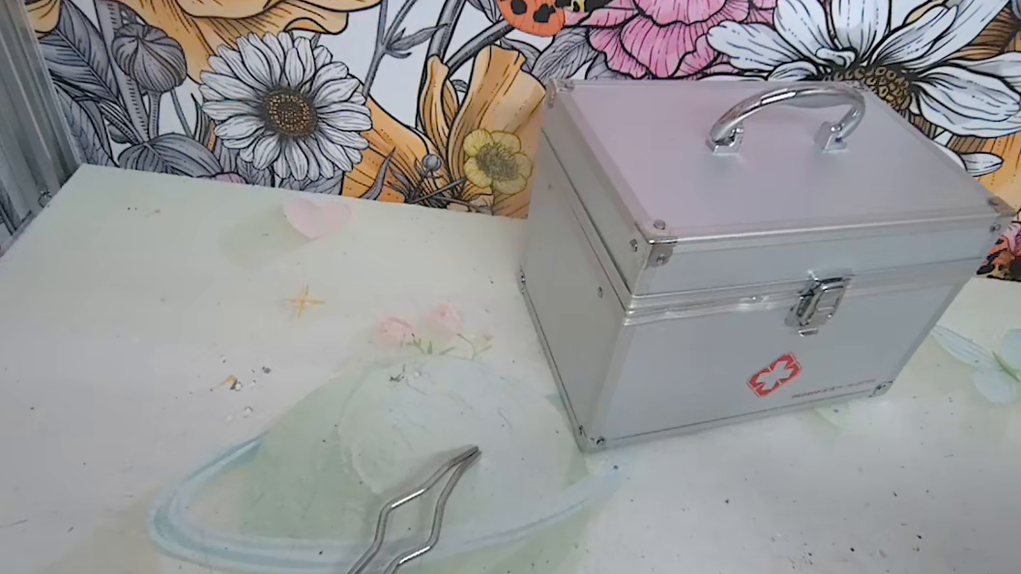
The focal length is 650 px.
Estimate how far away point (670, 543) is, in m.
0.383
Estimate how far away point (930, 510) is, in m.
0.431
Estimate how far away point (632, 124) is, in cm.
38.5
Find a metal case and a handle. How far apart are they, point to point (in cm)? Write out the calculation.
Metal case: at (758, 242), depth ≈ 33.1 cm
Handle: at (810, 92), depth ≈ 39.6 cm
Difference in the image plane ≈ 10.5 cm
Depth difference = 39.6 − 33.1 = 6.5 cm
Straight-line distance = √(difference in the image plane² + depth difference²) = √(10.5² + 6.5²) = 12.3 cm
